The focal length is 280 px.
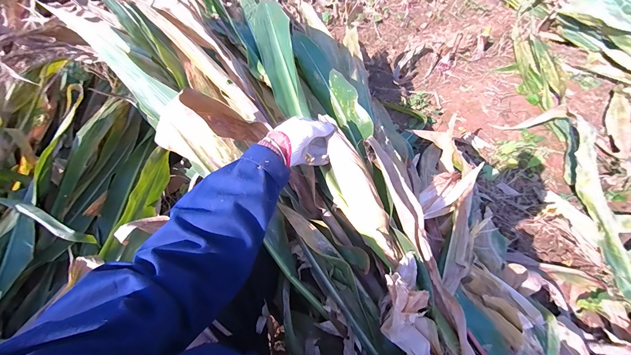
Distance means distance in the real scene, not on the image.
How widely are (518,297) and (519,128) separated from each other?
2.485 feet

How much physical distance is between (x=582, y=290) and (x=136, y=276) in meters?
1.138

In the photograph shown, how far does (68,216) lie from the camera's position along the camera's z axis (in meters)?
0.773

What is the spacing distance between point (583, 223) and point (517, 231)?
7.53 inches

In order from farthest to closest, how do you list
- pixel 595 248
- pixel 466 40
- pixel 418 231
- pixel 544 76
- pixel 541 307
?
pixel 466 40
pixel 544 76
pixel 595 248
pixel 541 307
pixel 418 231

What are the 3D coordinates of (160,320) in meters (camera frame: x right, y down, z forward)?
(-0.151, 0.140, 0.274)

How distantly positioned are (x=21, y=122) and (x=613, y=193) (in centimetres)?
200.0

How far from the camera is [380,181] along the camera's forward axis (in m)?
0.528

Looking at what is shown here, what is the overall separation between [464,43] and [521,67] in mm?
307

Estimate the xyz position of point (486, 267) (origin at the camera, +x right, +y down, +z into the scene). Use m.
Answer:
(0.410, 0.214, 0.673)

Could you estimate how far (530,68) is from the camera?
128.5cm

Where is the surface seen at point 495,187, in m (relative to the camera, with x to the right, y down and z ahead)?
(0.644, 0.036, 1.006)

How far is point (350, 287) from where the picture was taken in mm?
507

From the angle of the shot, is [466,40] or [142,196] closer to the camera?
[142,196]

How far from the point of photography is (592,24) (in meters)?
1.323

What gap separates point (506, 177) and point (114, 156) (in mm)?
1362

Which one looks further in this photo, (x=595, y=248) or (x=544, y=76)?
(x=544, y=76)

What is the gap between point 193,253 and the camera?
35.0 centimetres

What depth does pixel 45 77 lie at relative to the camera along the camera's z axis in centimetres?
88.4

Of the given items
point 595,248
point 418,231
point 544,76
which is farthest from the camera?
point 544,76

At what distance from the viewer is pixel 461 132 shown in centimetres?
108.2

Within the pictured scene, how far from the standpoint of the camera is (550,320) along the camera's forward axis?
2.126 feet

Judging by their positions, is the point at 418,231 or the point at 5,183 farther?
the point at 5,183
